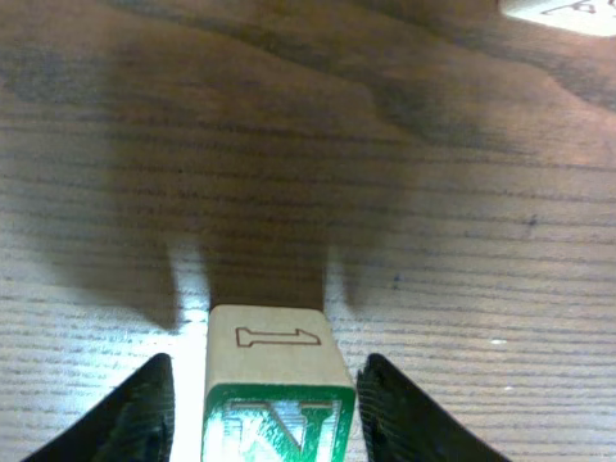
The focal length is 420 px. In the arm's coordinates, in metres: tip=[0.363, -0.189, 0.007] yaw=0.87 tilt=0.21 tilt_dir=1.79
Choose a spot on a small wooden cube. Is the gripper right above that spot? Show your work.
Small wooden cube: at (279, 408)
Where the gripper would land: (259, 378)
Offset right in the picture ≈ 0.002 m
Offset up in the picture ≈ 0.006 m, after correcting for the viewing angle (in raw pixels, the point is below the landing spot)
Picture right, in the arm's axes = (cos(yaw), sin(yaw)) = (cos(0.87), sin(0.87)) = (0.645, 0.764)
Picture up, in the arm's axes = (-sin(yaw), cos(yaw)) = (-0.764, 0.645)
Move = offset right × picture right + offset up × picture up = 0.002 × (0.645, 0.764) + 0.006 × (-0.764, 0.645) = (-0.003, 0.005) m
New position = tip + move = (0.363, -0.189) + (-0.003, 0.005) = (0.360, -0.184) m
Distance to move = √((-0.003)² + 0.005²) = 0.006 m
Lined up (within 0.02 m)? 0.006 < 0.02, so yes
